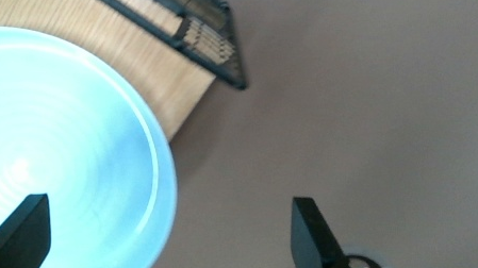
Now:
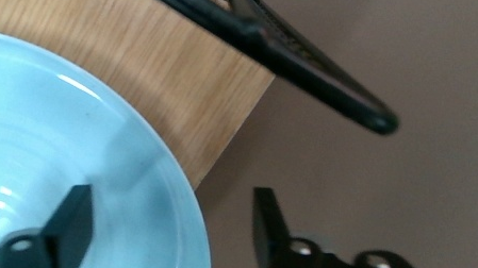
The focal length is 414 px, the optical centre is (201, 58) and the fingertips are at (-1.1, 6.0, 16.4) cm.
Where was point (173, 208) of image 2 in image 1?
[153, 150]
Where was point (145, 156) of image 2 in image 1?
[136, 116]
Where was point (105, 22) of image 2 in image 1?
[111, 28]
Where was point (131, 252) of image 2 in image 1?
[124, 183]
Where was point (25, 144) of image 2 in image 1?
[56, 105]
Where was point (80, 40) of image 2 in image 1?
[95, 38]
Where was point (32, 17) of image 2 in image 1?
[63, 22]
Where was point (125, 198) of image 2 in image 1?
[122, 143]
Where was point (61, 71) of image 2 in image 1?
[82, 58]
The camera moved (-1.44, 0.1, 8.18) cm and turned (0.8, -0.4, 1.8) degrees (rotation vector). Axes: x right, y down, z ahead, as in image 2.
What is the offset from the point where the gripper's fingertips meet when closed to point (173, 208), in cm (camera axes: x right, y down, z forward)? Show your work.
In image 1: (153, 150)
Lens distortion: small
Corrected for the turn = (153, 150) rotated by (-0.8, 0.4, -1.8) degrees = (159, 157)
Shift in y = 157 - 208 = -51 px
Pixels from centre = 157 - 58 = 99 px
Depth = (focal length * move down - pixels from centre * move ahead) / shift = (414 * 0.1 - 99 * 8.18) / (-51) = (41.4 - 809.82) / (-51) = -768.42 / (-51) = 15.1 cm
Right of the camera = (x - centre x) * depth / focal length = (173 - 201) * 15.1 / 414 = -1.0 cm
Down from the camera = (y - centre y) * depth / focal length = (208 - 58) * 15.1 / 414 = 5.5 cm
Offset = (right, down, depth) - fingertips = (-1.0, 5.5, 15.1) - (-1.1, 6.0, 16.4) = (0.1, -0.5, -1.3) cm
Is that point where the fingertips would close? yes
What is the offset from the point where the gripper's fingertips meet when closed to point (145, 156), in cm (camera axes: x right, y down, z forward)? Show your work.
In image 1: (136, 116)
Lens distortion: small
Corrected for the turn = (136, 116) rotated by (-0.8, 0.4, -1.8) degrees = (141, 124)
Shift in y = 124 - 156 = -32 px
Pixels from centre = 124 - 58 = 66 px
Depth = (focal length * move down - pixels from centre * move ahead) / shift = (414 * 0.1 - 66 * 8.18) / (-32) = (41.4 - 539.88) / (-32) = -498.48 / (-32) = 15.6 cm
Right of the camera = (x - centre x) * depth / focal length = (145 - 201) * 15.6 / 414 = -2.1 cm
Down from the camera = (y - centre y) * depth / focal length = (156 - 58) * 15.6 / 414 = 3.7 cm
Offset = (right, down, depth) - fingertips = (-2.1, 3.7, 15.6) - (-1.1, 6.0, 16.4) = (-1.0, -2.3, -0.8) cm
Is that point where the fingertips would close? no
